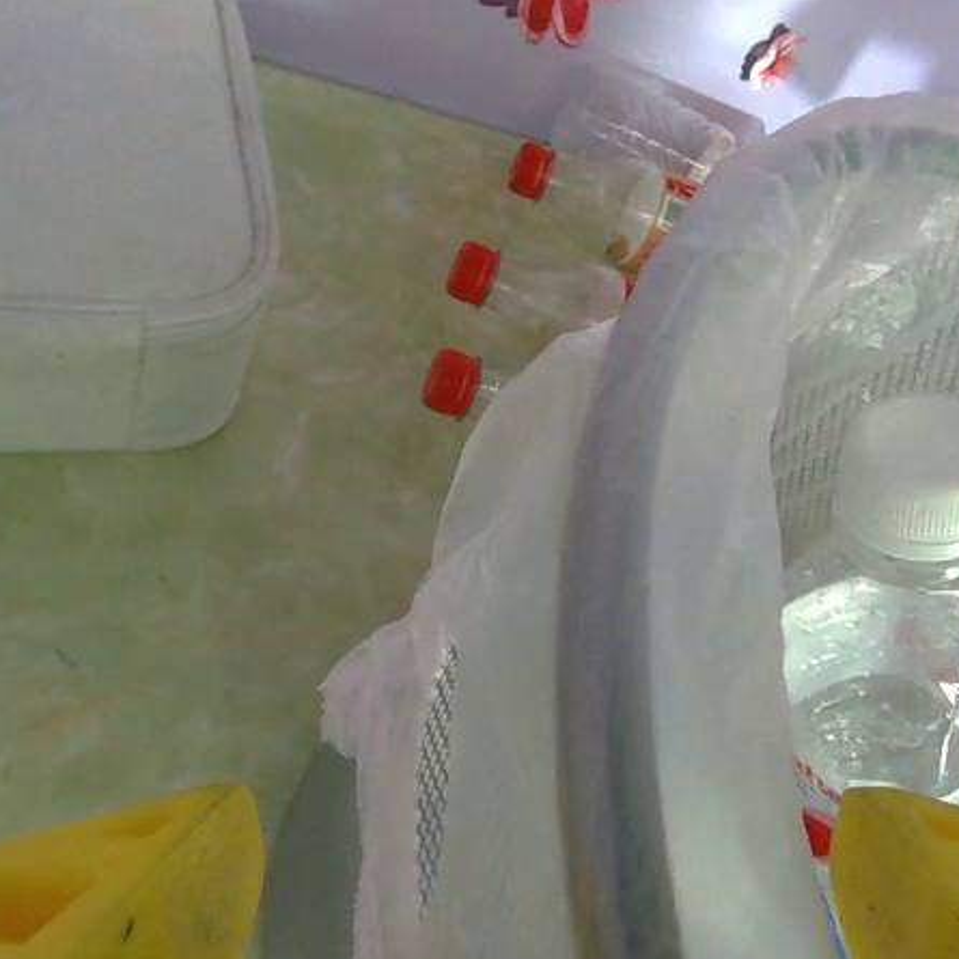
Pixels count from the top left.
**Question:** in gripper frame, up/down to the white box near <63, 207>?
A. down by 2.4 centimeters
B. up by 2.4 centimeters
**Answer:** B. up by 2.4 centimeters

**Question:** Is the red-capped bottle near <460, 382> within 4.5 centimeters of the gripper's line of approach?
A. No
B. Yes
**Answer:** A. No

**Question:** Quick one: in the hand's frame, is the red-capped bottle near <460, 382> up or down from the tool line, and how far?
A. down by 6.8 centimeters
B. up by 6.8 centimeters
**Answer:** A. down by 6.8 centimeters

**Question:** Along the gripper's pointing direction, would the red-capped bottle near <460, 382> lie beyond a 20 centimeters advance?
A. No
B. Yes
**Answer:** B. Yes

